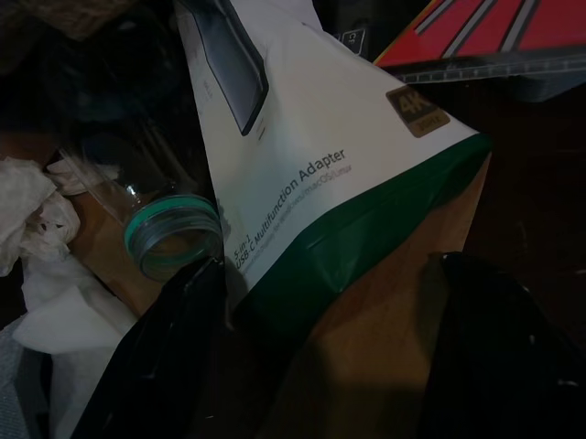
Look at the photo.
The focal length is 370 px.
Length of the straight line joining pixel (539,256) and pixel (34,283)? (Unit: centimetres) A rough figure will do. 17
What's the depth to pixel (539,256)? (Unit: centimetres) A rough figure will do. 11
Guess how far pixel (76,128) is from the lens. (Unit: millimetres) 136
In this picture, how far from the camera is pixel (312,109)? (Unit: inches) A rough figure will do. 4
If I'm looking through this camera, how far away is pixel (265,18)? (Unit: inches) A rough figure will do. 4
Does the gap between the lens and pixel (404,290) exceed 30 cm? No
